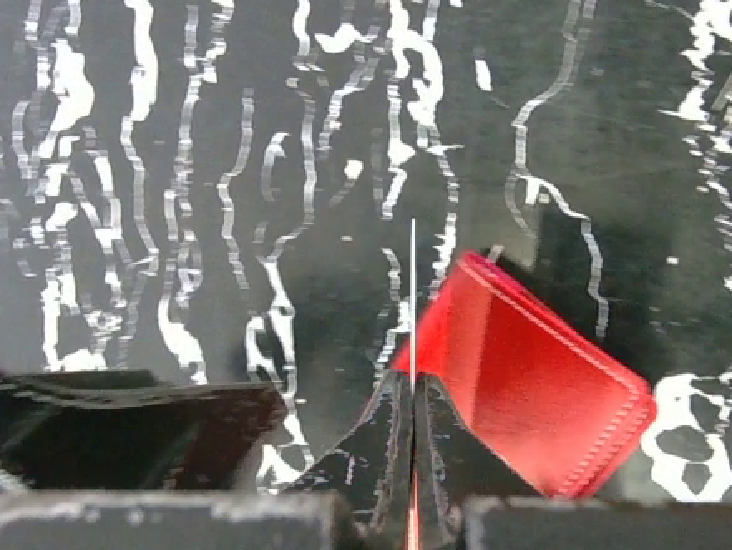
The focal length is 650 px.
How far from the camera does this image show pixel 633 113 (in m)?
0.19

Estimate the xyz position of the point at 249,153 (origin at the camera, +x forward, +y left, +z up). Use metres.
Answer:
(0.276, 0.047, 0.050)

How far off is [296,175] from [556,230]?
0.11 metres

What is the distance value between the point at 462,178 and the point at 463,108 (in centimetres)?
2.3

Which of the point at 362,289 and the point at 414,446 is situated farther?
the point at 362,289

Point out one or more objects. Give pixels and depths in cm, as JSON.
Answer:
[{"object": "thin card", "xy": [414, 278], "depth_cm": 23.5}]

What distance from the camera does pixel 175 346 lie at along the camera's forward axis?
0.31 meters

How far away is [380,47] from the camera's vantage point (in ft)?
0.78

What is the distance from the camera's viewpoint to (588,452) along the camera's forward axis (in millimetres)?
191

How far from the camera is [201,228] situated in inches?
11.58

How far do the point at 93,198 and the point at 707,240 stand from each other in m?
0.28

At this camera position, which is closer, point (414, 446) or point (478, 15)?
point (414, 446)

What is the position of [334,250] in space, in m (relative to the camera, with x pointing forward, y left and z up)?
(0.255, 0.012, 0.009)

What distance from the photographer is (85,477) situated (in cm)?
16.9

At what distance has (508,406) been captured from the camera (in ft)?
0.67

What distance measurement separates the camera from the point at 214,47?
28.2cm

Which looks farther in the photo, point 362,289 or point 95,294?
point 95,294

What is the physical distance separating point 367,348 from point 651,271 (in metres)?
0.11
